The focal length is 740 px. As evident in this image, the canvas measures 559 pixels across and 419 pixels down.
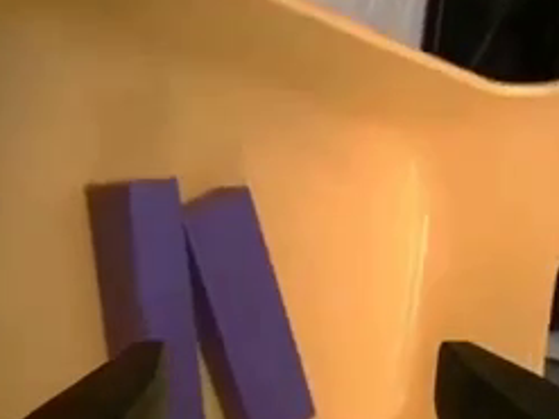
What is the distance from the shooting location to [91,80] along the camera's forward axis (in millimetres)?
185

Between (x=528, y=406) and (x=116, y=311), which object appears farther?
(x=116, y=311)

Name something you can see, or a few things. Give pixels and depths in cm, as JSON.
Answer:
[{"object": "yellow tray", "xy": [433, 175], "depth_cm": 25.8}]

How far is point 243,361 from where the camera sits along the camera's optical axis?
0.20 metres

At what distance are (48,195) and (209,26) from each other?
57 mm

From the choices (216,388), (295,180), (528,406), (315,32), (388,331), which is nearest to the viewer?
(528,406)

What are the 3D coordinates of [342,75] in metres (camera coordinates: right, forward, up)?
(0.016, 0.203, 0.036)

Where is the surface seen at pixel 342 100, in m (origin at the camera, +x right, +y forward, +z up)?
(0.018, 0.222, 0.032)

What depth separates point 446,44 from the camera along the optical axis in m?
0.28

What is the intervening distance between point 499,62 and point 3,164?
193mm

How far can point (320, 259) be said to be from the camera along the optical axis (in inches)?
9.28

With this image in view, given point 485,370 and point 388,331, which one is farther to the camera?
point 388,331

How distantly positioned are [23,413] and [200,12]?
0.346ft

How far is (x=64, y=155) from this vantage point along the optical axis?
18.1 cm

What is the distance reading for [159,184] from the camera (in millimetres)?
183

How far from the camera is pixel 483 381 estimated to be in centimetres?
8.9

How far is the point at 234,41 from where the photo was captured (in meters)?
0.18

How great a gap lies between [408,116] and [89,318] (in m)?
0.12
